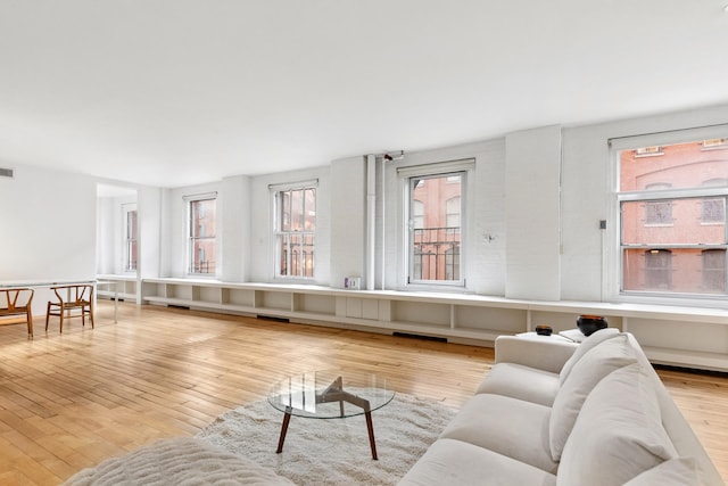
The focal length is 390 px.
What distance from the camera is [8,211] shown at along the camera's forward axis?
6.65 meters

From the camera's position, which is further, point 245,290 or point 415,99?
point 245,290

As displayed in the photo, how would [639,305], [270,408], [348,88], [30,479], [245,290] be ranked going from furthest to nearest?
[245,290] > [639,305] > [348,88] > [270,408] > [30,479]

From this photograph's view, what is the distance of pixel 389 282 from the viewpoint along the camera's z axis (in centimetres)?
627

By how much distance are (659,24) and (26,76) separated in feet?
16.7

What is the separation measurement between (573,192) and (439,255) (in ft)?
6.70

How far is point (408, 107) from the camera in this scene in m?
4.23

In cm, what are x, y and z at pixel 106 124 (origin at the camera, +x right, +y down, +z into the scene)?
(-315, -145, 474)

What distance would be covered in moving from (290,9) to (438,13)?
967 mm

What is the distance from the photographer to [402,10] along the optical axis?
8.27 feet

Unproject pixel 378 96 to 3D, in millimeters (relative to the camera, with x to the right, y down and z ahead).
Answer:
(144, -1484, 3916)

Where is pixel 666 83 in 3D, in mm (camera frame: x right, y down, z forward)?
(2805, -1479, 3596)

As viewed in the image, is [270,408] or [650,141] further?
[650,141]

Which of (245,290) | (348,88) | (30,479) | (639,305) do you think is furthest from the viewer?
(245,290)

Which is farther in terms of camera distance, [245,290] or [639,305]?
[245,290]

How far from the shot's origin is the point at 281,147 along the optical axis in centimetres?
584

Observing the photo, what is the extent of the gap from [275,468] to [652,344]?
4280 millimetres

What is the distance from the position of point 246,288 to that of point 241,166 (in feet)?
7.50

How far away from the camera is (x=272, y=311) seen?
7062 millimetres

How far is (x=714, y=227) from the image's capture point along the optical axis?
167 inches

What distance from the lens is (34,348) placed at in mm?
4871

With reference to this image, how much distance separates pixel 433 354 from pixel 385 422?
2.09m

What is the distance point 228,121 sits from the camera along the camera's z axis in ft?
15.3
